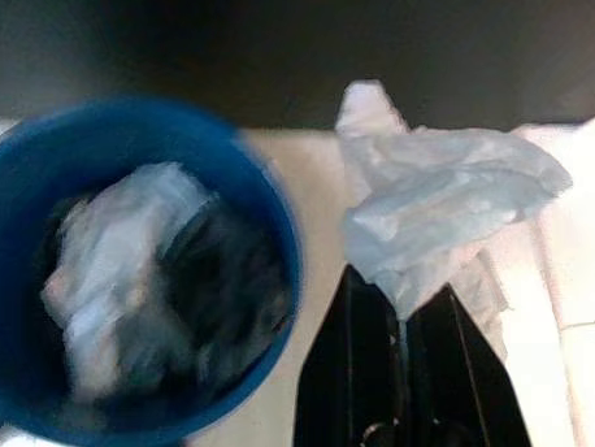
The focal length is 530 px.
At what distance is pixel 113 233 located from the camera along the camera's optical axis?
21.55 inches

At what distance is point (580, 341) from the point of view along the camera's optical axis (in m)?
0.757

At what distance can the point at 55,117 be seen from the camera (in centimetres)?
46.6

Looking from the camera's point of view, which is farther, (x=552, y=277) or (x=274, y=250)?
(x=552, y=277)

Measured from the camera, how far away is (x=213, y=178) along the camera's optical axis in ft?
1.810

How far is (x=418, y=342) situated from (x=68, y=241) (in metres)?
0.531

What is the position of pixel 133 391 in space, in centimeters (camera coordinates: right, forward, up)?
(-14.7, 50.1, -15.1)

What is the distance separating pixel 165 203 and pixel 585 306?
2.042 ft

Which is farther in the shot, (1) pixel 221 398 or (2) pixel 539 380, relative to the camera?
(2) pixel 539 380

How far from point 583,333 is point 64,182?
2.362 feet

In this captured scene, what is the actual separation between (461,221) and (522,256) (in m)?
0.741

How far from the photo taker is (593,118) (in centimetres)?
78.0

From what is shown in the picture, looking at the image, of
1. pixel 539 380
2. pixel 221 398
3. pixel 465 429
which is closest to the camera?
pixel 465 429

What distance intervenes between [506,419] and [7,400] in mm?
421

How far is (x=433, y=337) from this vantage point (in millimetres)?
76

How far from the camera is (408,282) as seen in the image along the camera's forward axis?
0.082m

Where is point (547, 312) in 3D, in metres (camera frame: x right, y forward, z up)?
(0.365, 0.751, -0.131)

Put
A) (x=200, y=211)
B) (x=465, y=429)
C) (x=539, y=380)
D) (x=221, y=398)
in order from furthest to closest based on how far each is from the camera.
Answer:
(x=539, y=380), (x=200, y=211), (x=221, y=398), (x=465, y=429)

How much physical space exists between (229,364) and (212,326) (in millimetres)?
49

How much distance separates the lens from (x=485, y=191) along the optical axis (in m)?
0.085

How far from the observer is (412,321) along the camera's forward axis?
78 millimetres

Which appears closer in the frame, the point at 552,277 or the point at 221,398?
the point at 221,398

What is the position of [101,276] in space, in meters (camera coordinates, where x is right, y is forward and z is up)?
(-0.188, 0.534, -0.050)
